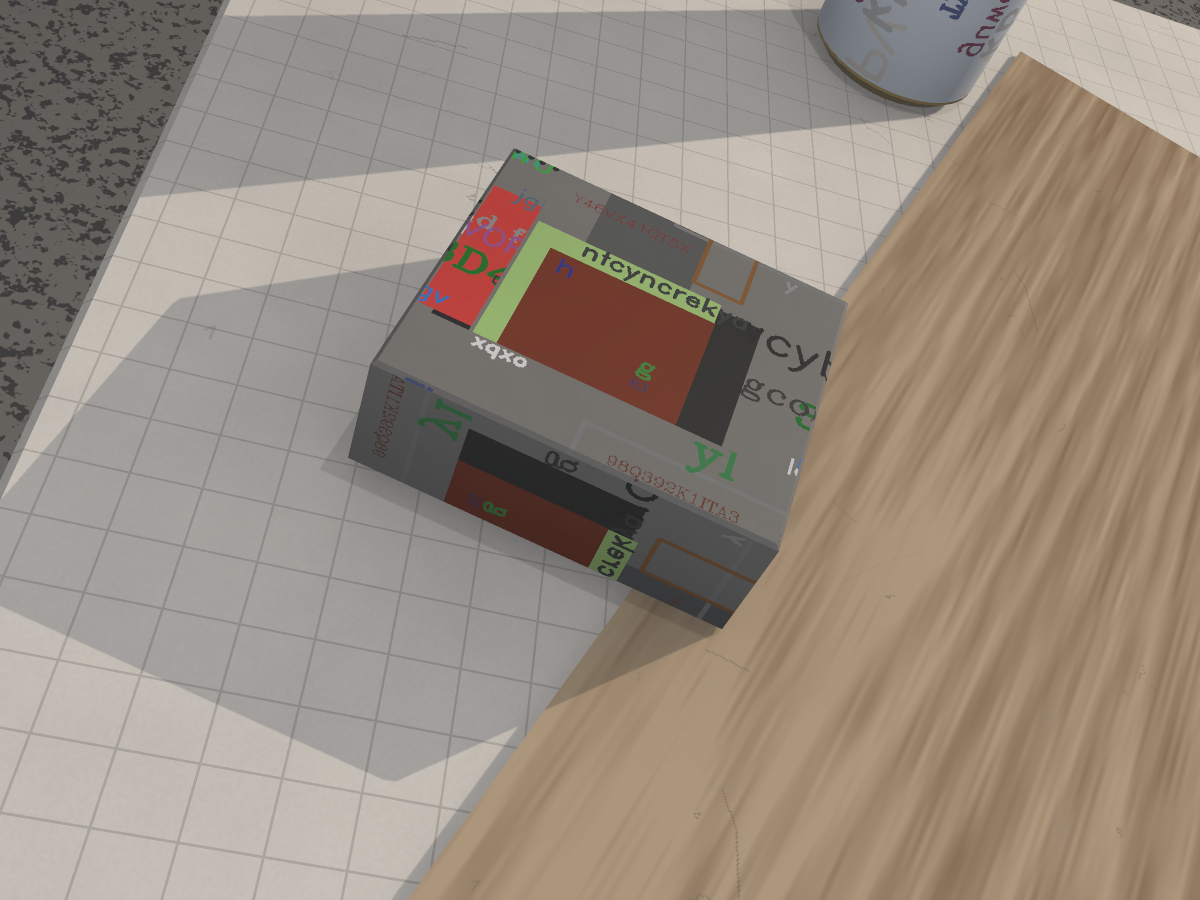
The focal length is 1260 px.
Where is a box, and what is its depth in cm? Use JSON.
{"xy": [606, 388], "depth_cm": 22.9}
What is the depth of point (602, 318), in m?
0.240
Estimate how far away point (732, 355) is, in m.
0.245
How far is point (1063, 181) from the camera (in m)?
0.378
